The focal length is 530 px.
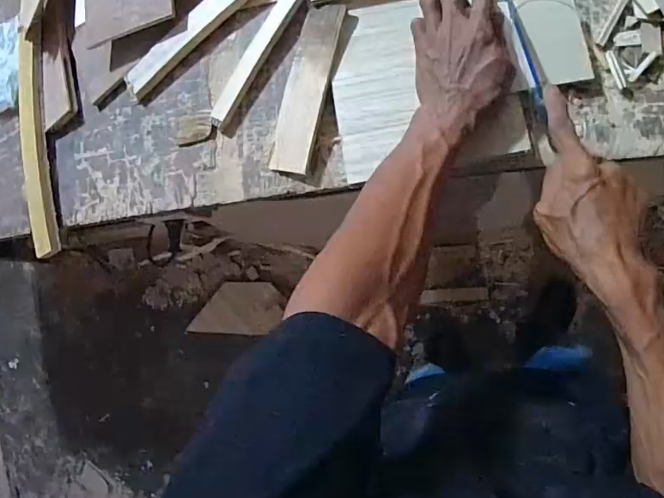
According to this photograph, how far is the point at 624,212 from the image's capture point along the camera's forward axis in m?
0.340

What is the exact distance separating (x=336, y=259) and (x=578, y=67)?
0.316 meters

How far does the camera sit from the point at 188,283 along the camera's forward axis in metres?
1.451

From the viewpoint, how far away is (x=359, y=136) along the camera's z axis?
48.3 centimetres

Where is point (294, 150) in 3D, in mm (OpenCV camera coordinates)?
(-38, -95, 507)

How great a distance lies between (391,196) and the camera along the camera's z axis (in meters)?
0.349

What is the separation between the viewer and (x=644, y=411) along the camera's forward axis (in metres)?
0.314

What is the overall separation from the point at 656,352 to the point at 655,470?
8.8 cm

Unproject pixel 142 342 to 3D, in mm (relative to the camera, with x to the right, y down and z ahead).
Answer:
(-590, 279, 1524)

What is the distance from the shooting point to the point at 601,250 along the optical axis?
0.336 m

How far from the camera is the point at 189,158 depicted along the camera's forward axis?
54.9 centimetres

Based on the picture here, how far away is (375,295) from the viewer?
0.317 metres

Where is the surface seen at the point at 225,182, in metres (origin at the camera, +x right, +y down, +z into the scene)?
(-0.112, -0.067, 0.539)

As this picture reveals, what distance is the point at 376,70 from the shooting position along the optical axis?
48.2cm
